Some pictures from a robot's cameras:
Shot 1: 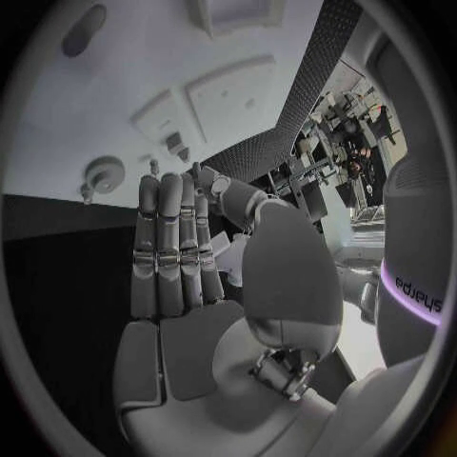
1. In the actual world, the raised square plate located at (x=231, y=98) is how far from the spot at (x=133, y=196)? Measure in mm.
247
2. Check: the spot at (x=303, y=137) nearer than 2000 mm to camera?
yes
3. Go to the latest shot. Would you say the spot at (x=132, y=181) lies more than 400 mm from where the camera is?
no
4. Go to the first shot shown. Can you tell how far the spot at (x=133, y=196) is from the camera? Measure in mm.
235
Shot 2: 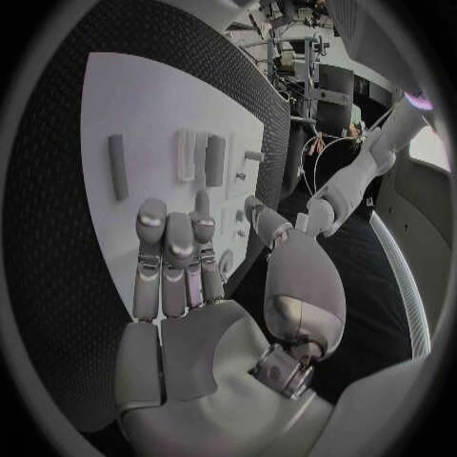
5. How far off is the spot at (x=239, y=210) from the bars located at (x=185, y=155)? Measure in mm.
179
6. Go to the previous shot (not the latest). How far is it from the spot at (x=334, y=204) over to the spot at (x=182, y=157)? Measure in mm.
3803
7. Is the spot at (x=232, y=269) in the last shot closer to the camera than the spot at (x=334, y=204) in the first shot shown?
yes
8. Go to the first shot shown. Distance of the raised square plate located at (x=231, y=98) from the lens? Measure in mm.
138
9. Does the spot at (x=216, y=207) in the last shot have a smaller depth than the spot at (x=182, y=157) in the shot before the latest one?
no
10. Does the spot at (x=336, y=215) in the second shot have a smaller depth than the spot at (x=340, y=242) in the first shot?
yes
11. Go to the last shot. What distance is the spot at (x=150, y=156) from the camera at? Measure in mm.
125
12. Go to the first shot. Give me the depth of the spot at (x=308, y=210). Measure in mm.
1094
